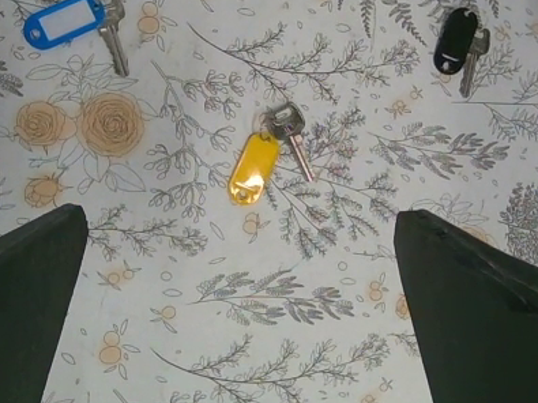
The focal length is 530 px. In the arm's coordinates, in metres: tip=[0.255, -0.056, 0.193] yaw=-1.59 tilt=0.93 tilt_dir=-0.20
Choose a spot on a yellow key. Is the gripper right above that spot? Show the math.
Yellow key: pixel (255, 166)
Where the gripper would land: (170, 191)
Gap right in the image ≈ 0.053 m
Gap up in the image ≈ 0.016 m
Image right, in the arm's axes = (cos(yaw), sin(yaw)) = (cos(-1.59), sin(-1.59)) = (-0.019, -1.000)
Image up, in the arm's axes = (-sin(yaw), cos(yaw)) = (1.000, -0.019)
Move = gap right × image right + gap up × image up = 0.053 × (-0.019, -1.000) + 0.016 × (1.000, -0.019) = (0.015, -0.053) m
Target = tip + move = (0.255, -0.056) + (0.015, -0.053) = (0.270, -0.109) m
Length of the move = √(0.015² + (-0.053)²) = 0.055 m
Lined up (within 0.02 m)? 0.055 ≥ 0.02, so no
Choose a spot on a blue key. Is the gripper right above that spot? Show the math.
Blue key: pixel (71, 22)
Where the gripper would land: (170, 191)
Gap right in the image ≈ -0.060 m
Gap up in the image ≈ 0.100 m
Image right, in the arm's axes = (cos(yaw), sin(yaw)) = (cos(-1.59), sin(-1.59)) = (-0.019, -1.000)
Image up, in the arm's axes = (-sin(yaw), cos(yaw)) = (1.000, -0.019)
Move = gap right × image right + gap up × image up = -0.060 × (-0.019, -1.000) + 0.100 × (1.000, -0.019) = (0.101, 0.058) m
Target = tip + move = (0.255, -0.056) + (0.101, 0.058) = (0.356, 0.002) m
Length of the move = √(0.101² + 0.058²) = 0.116 m
Lined up (within 0.02 m)? 0.116 ≥ 0.02, so no
